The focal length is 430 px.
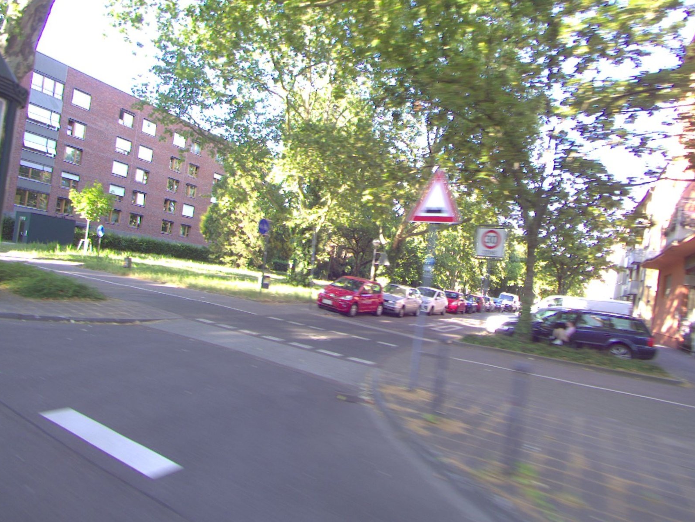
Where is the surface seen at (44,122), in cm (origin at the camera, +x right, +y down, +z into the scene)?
(-3423, -1506, 4909)

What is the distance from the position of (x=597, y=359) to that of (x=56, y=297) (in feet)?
44.2

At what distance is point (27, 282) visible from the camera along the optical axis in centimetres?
1055

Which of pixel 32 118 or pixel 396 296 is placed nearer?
pixel 396 296

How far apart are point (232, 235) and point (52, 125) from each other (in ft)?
80.0

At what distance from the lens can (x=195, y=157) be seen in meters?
67.0

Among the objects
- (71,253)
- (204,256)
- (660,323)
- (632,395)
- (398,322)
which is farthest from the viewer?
(204,256)

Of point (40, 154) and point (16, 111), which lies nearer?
point (16, 111)

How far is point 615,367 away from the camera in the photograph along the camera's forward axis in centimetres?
1075

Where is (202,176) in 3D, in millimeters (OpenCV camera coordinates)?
(-22997, -12743, 68375)

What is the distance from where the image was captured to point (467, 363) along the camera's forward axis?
30.1ft

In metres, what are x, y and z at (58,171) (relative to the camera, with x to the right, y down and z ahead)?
(-33.85, -10.04, 50.76)

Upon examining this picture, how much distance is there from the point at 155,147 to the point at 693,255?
202 feet

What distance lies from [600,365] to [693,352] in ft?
37.5

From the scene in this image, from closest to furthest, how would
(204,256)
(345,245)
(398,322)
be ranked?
(398,322)
(345,245)
(204,256)

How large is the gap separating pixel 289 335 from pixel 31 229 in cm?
3907

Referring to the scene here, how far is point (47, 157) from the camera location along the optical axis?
49.8 m

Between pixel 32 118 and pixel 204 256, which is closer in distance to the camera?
pixel 32 118

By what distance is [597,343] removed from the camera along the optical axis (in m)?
12.7

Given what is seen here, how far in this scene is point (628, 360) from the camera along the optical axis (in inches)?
445

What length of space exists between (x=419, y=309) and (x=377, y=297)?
4.78 metres

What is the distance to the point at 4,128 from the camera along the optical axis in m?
8.94

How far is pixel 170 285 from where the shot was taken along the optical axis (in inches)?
734
